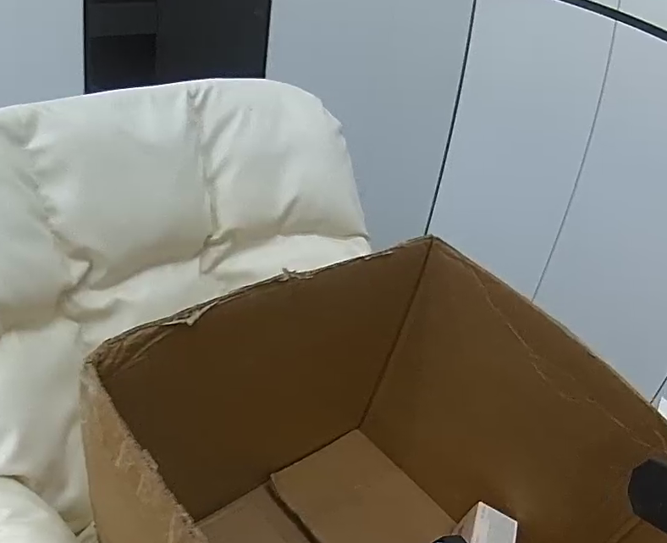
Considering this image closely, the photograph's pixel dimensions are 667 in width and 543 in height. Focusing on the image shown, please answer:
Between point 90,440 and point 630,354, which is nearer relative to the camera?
point 90,440

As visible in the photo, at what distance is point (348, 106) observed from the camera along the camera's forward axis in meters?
1.21

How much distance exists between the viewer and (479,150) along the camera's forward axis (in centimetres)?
152.6

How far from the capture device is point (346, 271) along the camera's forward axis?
0.34 m

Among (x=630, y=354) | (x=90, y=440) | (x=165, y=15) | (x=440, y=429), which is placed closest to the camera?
(x=90, y=440)

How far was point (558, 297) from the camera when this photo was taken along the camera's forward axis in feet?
4.72

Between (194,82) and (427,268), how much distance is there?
27.9cm

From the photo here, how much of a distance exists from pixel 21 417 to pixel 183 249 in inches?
8.92

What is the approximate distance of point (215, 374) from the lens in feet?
0.94

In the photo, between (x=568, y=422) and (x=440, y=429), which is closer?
(x=568, y=422)

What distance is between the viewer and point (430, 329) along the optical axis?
1.409 feet

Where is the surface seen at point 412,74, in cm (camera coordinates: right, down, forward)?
(23.4, -53.1, 132.8)

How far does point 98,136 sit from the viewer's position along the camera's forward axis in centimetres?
39.1

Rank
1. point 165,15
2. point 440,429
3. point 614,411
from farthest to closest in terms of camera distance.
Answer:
point 165,15 → point 440,429 → point 614,411

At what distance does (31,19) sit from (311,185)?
1.703ft

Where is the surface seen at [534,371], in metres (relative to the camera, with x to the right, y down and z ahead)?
(0.155, 0.066, 0.369)

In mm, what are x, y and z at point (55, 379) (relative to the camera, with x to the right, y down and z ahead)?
(-201, 74, 333)

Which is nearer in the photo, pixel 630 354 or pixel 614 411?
pixel 614 411

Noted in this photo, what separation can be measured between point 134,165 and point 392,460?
361 mm

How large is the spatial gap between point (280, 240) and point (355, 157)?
0.83 meters

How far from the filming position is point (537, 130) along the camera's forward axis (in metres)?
1.37

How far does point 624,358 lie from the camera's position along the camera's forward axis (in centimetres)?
130.4

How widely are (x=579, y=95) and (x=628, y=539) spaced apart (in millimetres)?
1241
